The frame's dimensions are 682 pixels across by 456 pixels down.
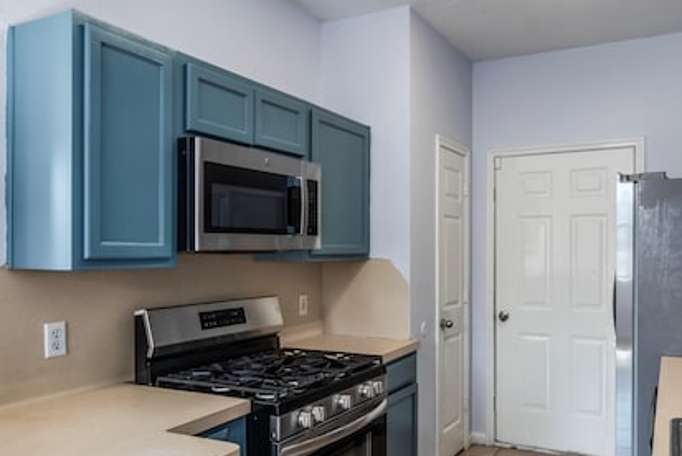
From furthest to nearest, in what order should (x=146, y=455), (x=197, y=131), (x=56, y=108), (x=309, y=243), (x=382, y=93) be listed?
(x=382, y=93) > (x=309, y=243) > (x=197, y=131) > (x=56, y=108) > (x=146, y=455)

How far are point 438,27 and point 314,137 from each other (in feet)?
4.24

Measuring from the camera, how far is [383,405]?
2527 mm

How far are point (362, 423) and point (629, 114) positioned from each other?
8.75ft

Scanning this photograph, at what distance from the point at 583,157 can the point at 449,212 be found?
38.3 inches

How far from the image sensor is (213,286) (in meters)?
2.73

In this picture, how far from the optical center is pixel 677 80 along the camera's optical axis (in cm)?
354

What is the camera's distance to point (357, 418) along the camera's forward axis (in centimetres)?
233

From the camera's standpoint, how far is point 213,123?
2.32m

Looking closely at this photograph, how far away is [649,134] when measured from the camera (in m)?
3.60

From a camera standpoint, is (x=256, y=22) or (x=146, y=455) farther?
(x=256, y=22)

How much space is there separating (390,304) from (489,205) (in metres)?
1.29

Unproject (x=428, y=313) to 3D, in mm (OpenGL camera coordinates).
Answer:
(519, -501, -3443)

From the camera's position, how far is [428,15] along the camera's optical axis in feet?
11.3

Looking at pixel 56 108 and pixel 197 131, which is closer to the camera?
pixel 56 108

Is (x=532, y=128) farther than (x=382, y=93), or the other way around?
(x=532, y=128)

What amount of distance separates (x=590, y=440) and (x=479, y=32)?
2.73 meters

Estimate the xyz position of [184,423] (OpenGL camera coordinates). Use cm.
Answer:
(-44, -56, -172)

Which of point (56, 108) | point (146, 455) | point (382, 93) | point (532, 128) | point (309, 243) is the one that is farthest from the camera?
point (532, 128)

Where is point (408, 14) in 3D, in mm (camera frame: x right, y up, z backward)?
(383, 1179, -3332)

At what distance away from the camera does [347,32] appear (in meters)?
3.51

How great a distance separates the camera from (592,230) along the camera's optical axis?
376cm

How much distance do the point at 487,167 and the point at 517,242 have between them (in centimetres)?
57
